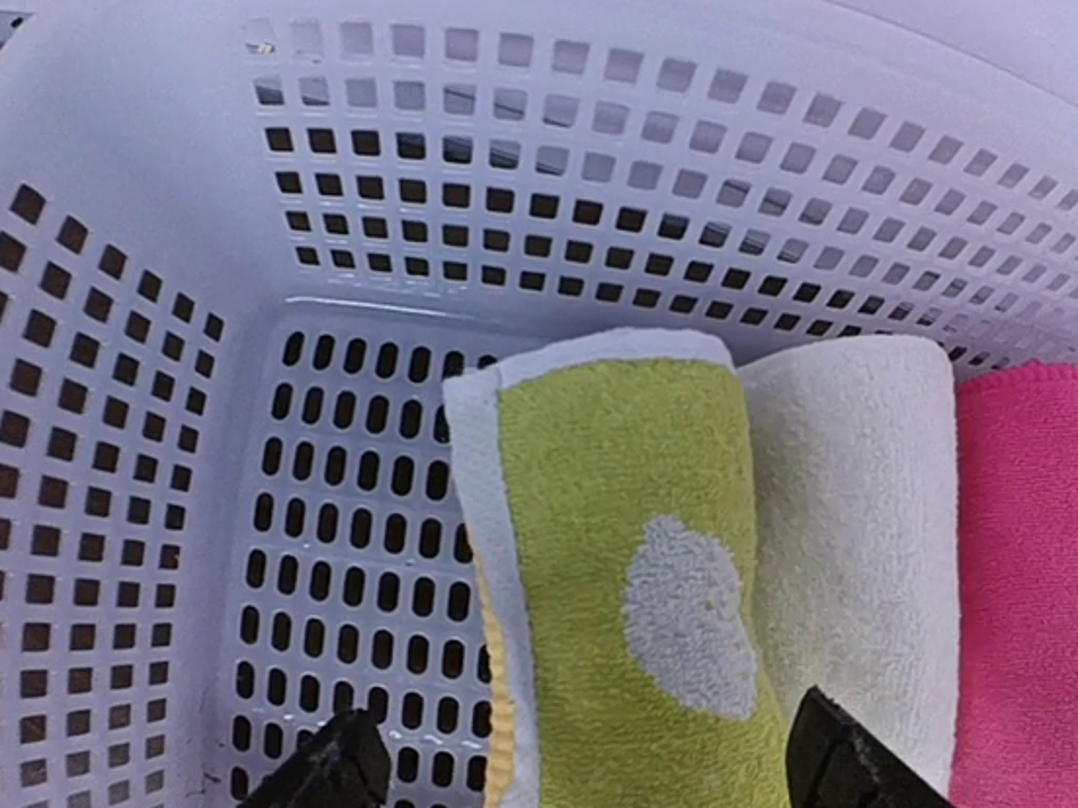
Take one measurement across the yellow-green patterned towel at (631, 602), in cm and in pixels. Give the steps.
True size ~ 5.3 cm
Edges: (484, 612), (751, 595)
Size in pixels = sqrt((751 - 484)**2 + (612 - 595)**2) = 268 px
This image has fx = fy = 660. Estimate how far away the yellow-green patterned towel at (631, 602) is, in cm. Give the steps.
Depth = focal length * true size / size in pixels = 660 * 5.3 / 268 = 13.1 cm
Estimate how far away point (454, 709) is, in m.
0.162
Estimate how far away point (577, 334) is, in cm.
19.0
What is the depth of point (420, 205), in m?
0.151
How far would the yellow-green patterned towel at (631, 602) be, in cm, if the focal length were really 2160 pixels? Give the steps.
Depth = focal length * true size / size in pixels = 2160 * 5.3 / 268 = 42.7 cm
